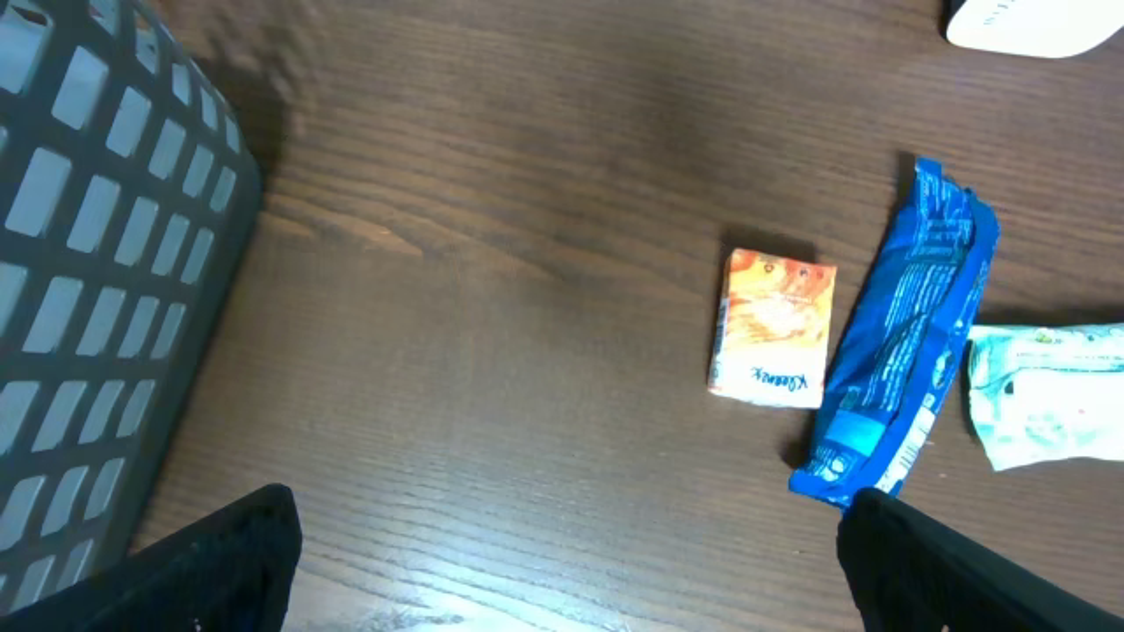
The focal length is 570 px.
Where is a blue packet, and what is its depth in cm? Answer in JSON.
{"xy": [900, 351], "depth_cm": 28.5}
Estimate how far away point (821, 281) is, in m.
0.287
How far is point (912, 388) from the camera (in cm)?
27.7
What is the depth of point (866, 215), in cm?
32.7
